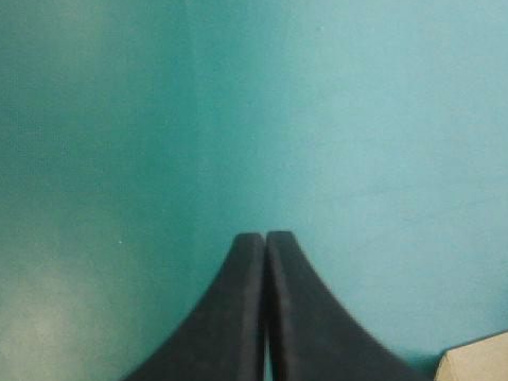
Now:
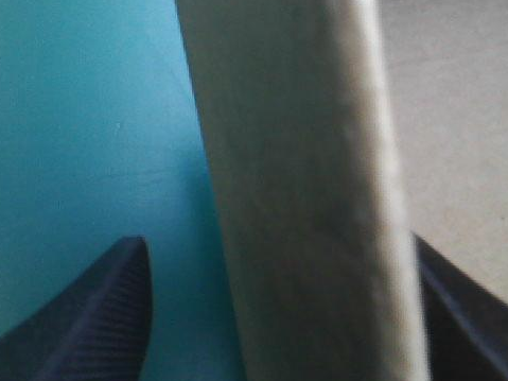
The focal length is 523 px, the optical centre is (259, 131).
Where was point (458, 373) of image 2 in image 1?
on the gripper
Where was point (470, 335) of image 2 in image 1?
on the gripper
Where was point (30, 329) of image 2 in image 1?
on the gripper
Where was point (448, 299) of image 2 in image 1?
on the gripper
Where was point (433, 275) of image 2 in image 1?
on the gripper
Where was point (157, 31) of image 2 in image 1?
out of view
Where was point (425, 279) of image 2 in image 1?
on the gripper
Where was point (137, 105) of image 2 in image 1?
out of view
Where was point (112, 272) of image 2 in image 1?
on the gripper
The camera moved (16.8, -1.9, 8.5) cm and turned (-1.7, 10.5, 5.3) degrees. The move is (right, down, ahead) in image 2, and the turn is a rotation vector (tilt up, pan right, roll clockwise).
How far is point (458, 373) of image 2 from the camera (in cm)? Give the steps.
Same point in image 1: it moves with the camera, so can't triangulate
Estimated depth ≈ 7.8 cm
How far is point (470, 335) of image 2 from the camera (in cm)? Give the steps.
Same point in image 1: it moves with the camera, so can't triangulate
Estimated depth ≈ 7.6 cm
